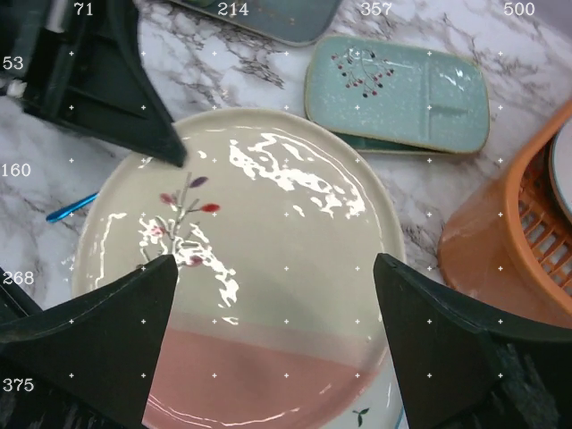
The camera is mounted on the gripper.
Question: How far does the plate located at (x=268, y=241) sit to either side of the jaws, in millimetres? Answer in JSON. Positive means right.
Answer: {"right_mm": -7}

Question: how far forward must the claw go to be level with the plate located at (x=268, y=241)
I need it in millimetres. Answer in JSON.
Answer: {"value_mm": 57}

